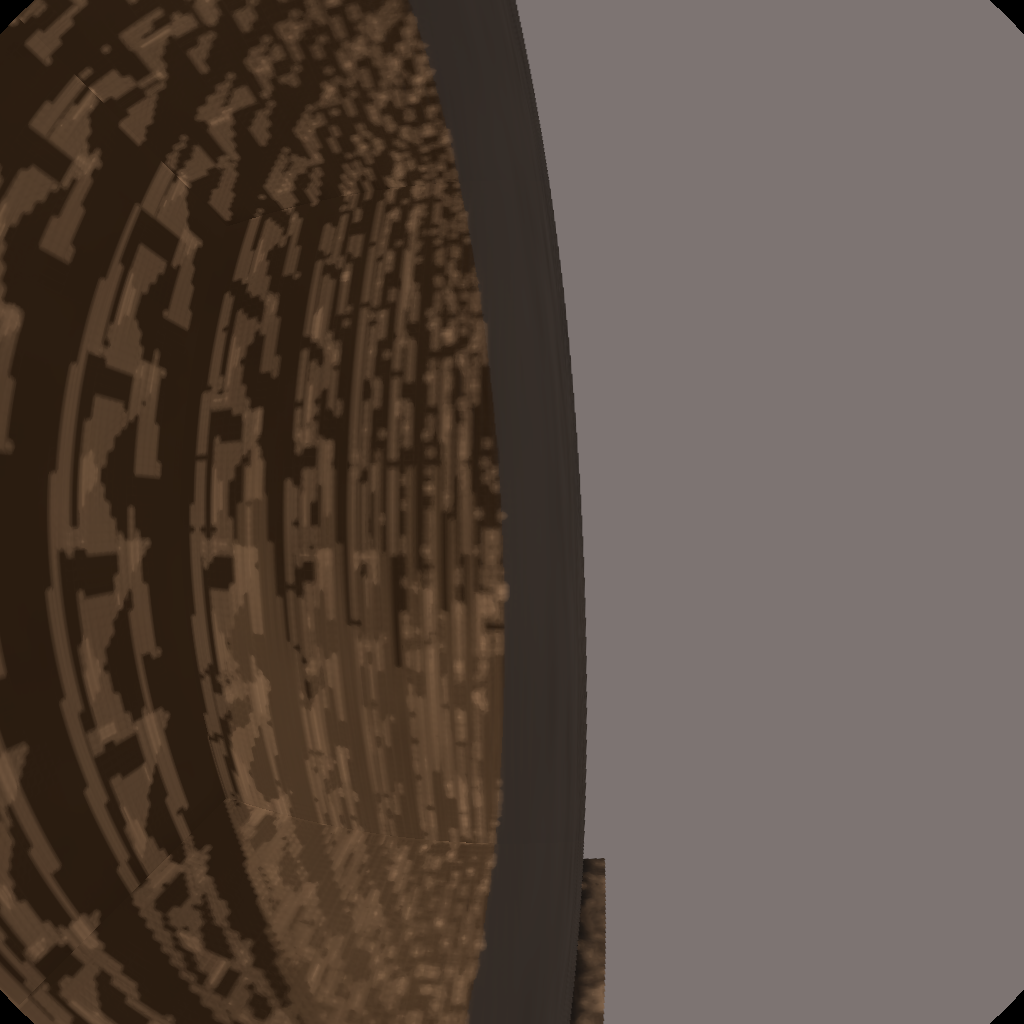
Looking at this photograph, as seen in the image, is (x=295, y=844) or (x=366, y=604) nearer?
(x=295, y=844)

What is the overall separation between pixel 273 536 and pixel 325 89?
227mm

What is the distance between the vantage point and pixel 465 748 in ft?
1.060

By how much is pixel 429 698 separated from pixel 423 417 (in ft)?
0.627

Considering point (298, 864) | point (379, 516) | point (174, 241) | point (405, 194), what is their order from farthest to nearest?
point (405, 194), point (379, 516), point (298, 864), point (174, 241)

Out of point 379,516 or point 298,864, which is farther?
point 379,516

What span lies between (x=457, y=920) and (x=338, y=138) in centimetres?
55.5

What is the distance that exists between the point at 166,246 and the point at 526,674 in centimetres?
13.8

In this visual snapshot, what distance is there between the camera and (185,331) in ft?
0.287

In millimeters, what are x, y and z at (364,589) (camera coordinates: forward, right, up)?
(192, -71, -37)

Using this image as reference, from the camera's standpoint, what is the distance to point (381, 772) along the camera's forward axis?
7.19 inches

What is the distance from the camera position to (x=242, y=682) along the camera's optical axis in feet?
0.349

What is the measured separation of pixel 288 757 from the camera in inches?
4.70

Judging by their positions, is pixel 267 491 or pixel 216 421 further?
pixel 267 491

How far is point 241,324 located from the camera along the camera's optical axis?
0.364 feet

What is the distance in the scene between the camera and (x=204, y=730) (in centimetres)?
8.6

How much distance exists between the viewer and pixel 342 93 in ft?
0.453

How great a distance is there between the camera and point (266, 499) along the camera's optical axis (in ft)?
0.420

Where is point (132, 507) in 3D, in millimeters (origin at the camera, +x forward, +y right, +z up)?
(74, -93, 1)

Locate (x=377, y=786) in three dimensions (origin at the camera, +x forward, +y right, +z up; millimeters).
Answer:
(176, -68, -139)

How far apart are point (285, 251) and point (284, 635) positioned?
0.147 meters

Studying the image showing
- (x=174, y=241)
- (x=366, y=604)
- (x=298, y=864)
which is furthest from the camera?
(x=366, y=604)

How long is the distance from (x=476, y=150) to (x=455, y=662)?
33.6 cm
